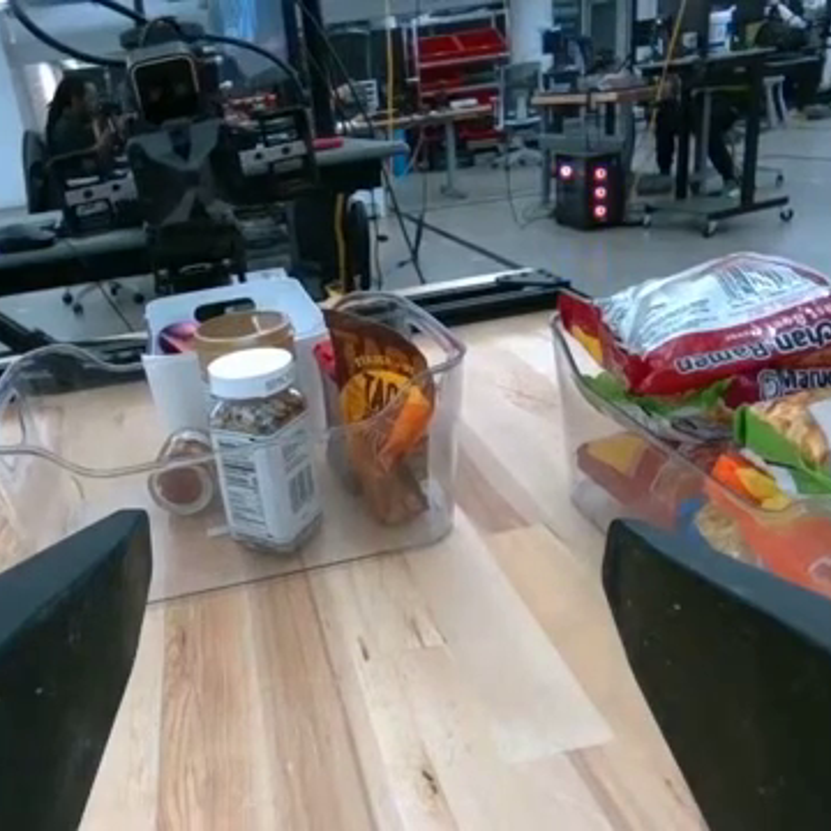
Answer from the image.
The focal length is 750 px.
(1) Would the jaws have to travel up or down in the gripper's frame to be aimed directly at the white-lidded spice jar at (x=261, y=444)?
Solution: down
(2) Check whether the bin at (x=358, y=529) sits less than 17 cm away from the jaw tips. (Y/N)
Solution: N
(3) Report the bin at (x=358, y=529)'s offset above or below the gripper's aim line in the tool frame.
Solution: down: 14.9 cm
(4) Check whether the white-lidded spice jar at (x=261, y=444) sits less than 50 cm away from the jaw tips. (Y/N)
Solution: Y
